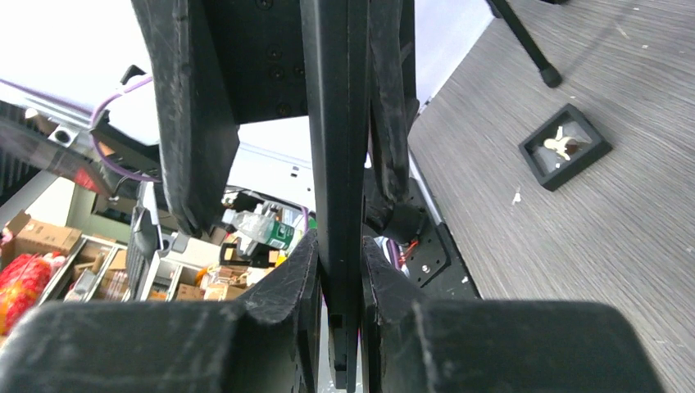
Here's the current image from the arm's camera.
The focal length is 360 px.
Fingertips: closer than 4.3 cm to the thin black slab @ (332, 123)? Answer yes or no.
No.
